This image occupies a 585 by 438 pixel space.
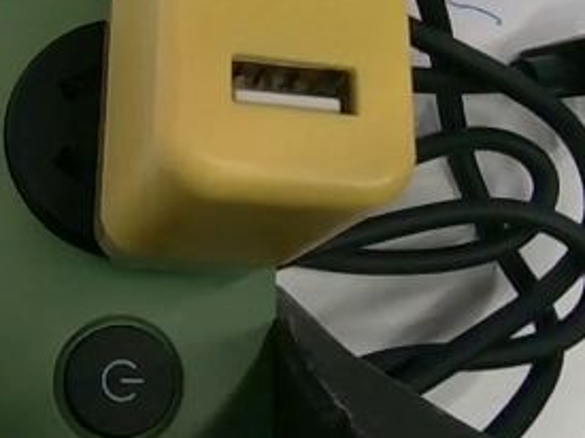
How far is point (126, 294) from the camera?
0.372 ft

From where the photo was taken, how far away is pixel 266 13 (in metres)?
0.08

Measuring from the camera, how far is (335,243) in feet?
0.71

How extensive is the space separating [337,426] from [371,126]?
0.109 ft

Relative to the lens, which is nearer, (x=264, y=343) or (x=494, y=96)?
(x=264, y=343)

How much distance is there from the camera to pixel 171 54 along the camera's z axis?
2.92 inches

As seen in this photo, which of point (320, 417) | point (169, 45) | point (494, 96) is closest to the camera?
point (169, 45)

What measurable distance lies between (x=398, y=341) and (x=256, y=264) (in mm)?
145

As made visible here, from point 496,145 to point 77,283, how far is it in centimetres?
15.3

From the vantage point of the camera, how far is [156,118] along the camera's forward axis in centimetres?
7.4

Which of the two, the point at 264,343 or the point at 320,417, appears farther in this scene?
the point at 264,343

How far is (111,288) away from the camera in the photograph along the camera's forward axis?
0.11m

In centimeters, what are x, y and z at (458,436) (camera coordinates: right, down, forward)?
(1.6, 2.1, 8.6)

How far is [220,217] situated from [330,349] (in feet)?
0.12

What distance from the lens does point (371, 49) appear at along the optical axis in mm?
78

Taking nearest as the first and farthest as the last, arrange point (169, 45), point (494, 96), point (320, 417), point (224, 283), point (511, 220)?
point (169, 45)
point (320, 417)
point (224, 283)
point (511, 220)
point (494, 96)

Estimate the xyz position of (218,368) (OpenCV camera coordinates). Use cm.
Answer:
(-1.1, 2.1, 11.7)

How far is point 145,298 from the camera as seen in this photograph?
114 millimetres

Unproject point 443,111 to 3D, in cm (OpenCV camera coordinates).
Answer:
(4.1, -3.0, 23.6)

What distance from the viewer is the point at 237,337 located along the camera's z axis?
119 millimetres
